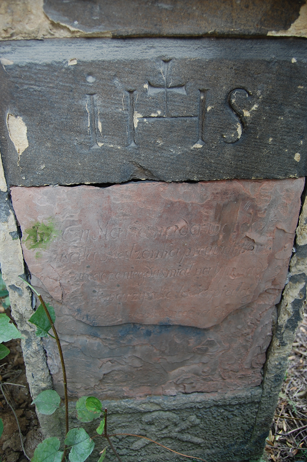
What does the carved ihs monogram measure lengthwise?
24.3 centimeters.

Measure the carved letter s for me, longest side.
8.1 centimeters.

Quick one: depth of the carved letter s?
63.8 centimeters.

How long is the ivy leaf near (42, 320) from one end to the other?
5.1 centimeters.

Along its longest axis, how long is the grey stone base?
41.8 centimeters.

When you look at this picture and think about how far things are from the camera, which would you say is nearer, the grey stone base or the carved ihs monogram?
The carved ihs monogram.

